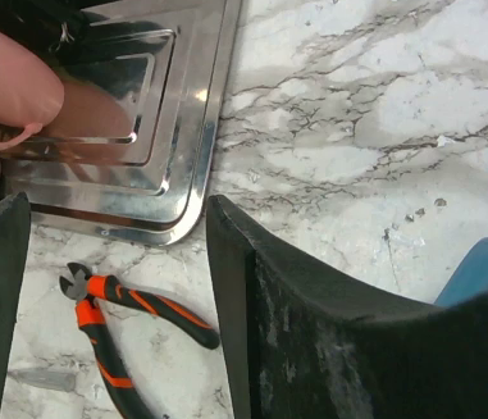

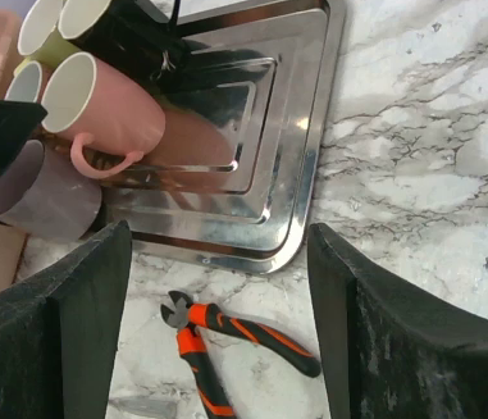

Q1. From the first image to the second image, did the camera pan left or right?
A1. Left

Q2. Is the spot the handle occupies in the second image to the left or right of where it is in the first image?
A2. Right

